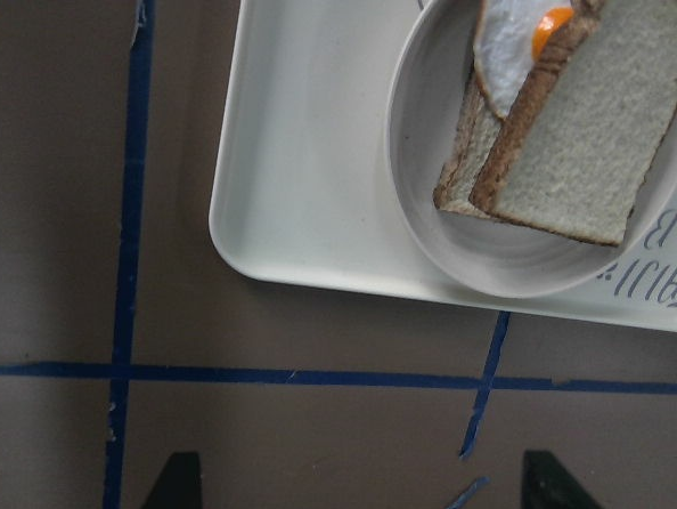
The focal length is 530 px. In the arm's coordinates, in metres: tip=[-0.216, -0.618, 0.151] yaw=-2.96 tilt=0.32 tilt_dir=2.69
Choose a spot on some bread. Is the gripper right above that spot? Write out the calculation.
Bread: at (564, 170)
Spot straight below the gripper: (264, 296)
Gap right in the picture ≈ 0.151 m
Gap up in the picture ≈ 0.074 m
Picture right, in the arm's axes = (cos(yaw), sin(yaw)) = (cos(-2.96), sin(-2.96)) = (-0.984, -0.181)
Picture up, in the arm's axes = (-sin(yaw), cos(yaw)) = (0.181, -0.984)
Move = gap right * picture right + gap up * picture up = 0.151 * (-0.984, -0.181) + 0.074 * (0.181, -0.984) = (-0.135, -0.100) m
Goal = tip + move = (-0.216, -0.618) + (-0.135, -0.100) = (-0.351, -0.718) m
Length of the move = sqrt((-0.135)^2 + (-0.100)^2) = 0.168 m
Lined up (within 0.02 m)? 0.168 >= 0.02, so no
